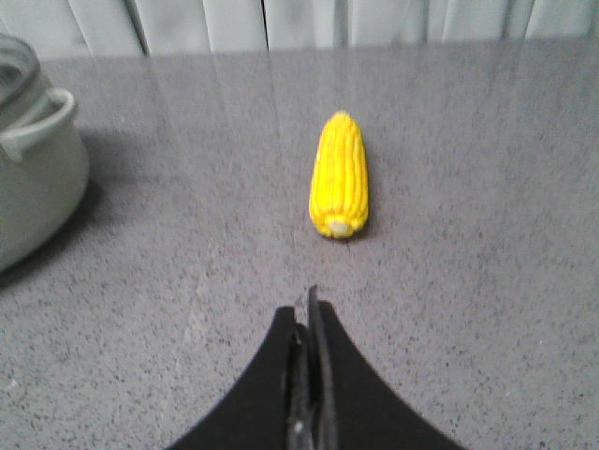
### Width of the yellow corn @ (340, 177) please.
About 1.9 in

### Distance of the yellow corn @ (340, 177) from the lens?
About 15.7 in

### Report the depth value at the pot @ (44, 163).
About 14.9 in

